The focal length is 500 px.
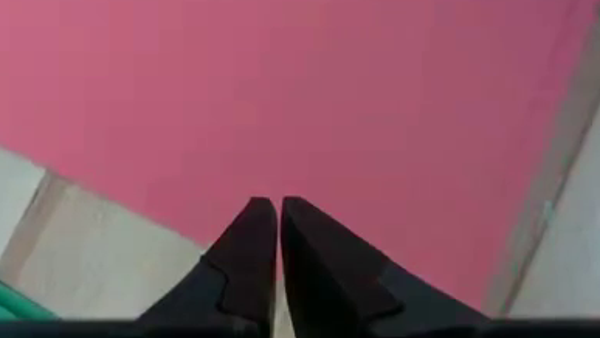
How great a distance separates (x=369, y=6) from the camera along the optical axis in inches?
6.61

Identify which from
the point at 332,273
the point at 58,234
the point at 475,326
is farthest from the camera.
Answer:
the point at 58,234

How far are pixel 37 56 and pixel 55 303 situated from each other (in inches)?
3.27

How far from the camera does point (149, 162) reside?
0.526ft

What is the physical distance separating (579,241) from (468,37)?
71 mm

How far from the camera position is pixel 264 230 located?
8.6 cm

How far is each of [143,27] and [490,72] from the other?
0.115 meters

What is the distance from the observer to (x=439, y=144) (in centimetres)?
16.5

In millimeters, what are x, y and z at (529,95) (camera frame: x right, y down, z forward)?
(72, -24, 167)

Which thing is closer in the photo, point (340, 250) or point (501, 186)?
point (340, 250)

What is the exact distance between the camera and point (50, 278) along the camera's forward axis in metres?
0.155

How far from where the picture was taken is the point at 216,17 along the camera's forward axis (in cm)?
16.5

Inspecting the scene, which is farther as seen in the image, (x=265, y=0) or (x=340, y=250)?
(x=265, y=0)

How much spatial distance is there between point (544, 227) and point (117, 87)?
14.3 cm

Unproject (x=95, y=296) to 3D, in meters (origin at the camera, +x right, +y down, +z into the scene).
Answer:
(-0.065, 0.041, 0.156)

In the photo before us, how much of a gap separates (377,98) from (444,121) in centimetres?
2.2

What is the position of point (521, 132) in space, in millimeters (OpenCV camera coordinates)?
(69, -12, 166)

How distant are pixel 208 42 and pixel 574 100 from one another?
118 millimetres

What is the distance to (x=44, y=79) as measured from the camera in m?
0.161

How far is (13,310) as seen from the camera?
152 mm

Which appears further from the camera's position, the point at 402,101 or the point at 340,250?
the point at 402,101

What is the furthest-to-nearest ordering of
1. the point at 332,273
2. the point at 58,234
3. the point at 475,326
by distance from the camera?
the point at 58,234 → the point at 332,273 → the point at 475,326

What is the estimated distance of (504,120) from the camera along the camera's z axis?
0.546 feet
